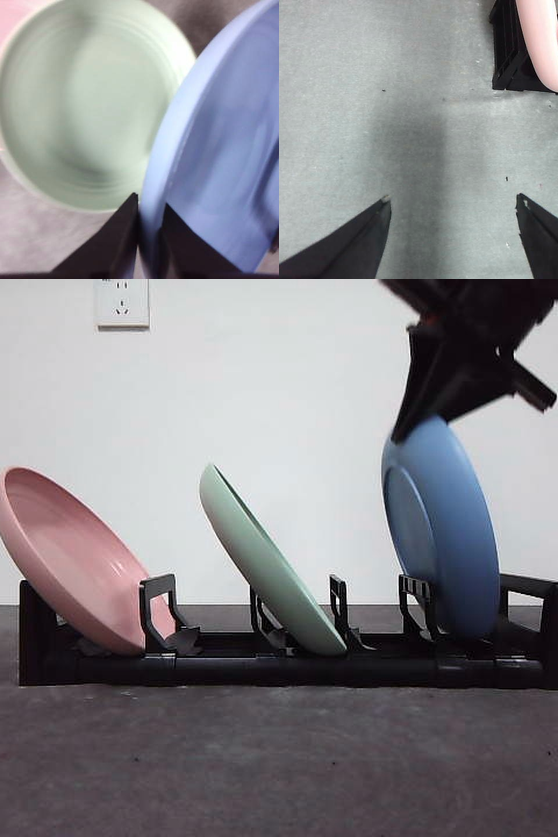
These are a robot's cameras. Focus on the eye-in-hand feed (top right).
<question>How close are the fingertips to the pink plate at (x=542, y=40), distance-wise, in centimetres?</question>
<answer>My estimate: 16.5 cm.</answer>
